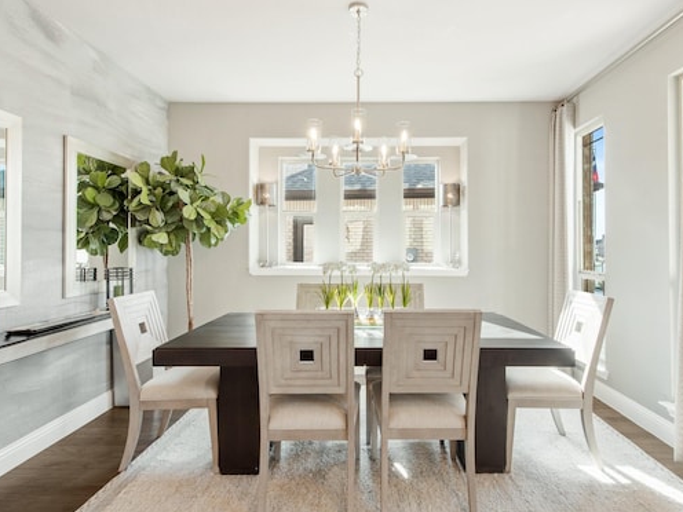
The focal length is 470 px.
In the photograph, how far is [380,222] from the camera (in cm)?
484

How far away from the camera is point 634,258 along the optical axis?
10.9 ft

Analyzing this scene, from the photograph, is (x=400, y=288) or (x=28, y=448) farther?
(x=400, y=288)

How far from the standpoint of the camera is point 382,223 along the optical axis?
4843 mm

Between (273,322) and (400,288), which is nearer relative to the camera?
(273,322)

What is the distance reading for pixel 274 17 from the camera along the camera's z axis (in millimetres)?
2930

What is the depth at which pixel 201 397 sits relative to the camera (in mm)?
2508

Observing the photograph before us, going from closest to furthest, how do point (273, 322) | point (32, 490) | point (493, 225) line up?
point (273, 322) < point (32, 490) < point (493, 225)

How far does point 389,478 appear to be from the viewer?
2.47 meters

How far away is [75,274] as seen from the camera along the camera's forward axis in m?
3.27

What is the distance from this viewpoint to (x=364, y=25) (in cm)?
301

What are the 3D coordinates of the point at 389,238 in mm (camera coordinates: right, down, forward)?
(494, -178, 4844)

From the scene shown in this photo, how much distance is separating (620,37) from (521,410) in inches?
107

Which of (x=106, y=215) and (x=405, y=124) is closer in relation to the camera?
(x=405, y=124)

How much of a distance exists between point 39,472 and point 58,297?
1.04 m

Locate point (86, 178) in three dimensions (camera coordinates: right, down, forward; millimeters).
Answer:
(-1809, -553, 3419)

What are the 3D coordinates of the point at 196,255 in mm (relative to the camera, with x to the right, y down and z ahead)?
(-1440, -7, 4747)

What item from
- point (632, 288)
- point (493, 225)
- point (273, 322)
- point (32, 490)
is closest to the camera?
point (273, 322)

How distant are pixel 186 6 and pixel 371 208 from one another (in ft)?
8.56

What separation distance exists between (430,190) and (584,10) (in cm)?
233

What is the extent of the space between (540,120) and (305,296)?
2.89 m

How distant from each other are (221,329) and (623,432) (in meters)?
2.70

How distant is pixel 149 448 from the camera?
289 centimetres
